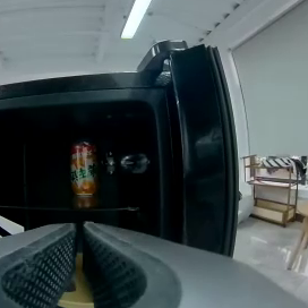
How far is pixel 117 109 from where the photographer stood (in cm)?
20.5

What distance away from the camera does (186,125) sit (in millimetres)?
175

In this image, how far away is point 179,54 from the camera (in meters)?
0.165

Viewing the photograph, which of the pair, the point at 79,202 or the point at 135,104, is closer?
the point at 135,104

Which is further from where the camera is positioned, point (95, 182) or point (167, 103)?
point (95, 182)

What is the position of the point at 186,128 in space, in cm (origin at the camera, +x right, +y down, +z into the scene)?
(3.2, -2.4, 17.6)

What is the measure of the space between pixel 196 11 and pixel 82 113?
143.09 inches

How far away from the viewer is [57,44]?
8.555ft

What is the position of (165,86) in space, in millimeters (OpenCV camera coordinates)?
(17, -77, 198)

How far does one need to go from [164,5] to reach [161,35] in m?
0.840

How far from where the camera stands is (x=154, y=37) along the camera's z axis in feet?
10.749

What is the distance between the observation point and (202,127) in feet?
0.547

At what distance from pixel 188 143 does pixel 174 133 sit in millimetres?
22

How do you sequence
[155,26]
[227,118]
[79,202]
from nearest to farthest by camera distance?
[227,118]
[79,202]
[155,26]

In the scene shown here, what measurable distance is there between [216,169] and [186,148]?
1.37 inches

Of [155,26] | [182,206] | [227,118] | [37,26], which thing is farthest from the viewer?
[155,26]

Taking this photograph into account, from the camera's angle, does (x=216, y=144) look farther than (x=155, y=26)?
No

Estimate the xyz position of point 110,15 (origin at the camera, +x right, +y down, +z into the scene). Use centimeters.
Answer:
(-52.8, -233.5, 232.0)

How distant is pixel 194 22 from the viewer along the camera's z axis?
9.743 ft

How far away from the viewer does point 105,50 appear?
3290 millimetres

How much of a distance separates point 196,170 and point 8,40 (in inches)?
147.34

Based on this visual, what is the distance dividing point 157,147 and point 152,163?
0.087 ft

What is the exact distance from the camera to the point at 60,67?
125.31 inches
